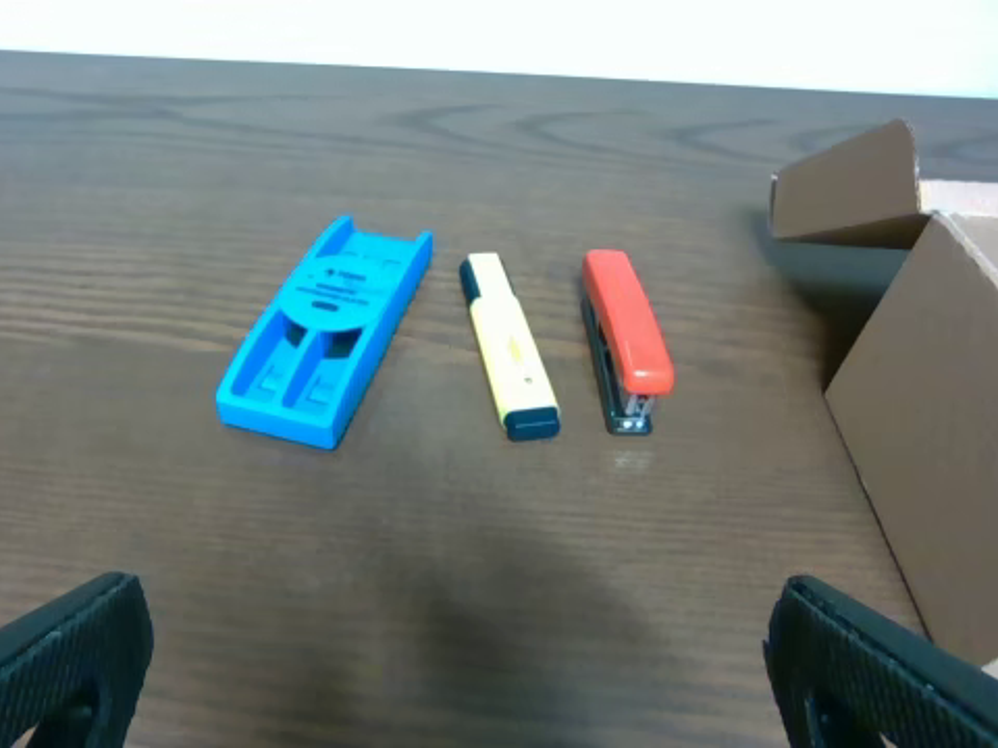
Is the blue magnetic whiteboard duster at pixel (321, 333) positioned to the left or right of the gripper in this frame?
left
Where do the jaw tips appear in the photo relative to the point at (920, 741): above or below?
above
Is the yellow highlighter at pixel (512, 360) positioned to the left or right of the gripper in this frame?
right
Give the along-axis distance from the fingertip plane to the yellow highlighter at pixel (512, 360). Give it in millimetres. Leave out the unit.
206
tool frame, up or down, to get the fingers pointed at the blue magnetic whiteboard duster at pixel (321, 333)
down
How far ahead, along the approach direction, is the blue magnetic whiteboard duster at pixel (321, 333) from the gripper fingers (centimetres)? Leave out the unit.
20.4
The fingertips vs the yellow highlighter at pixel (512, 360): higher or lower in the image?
lower
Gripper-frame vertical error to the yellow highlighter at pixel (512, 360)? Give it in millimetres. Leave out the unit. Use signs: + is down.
56
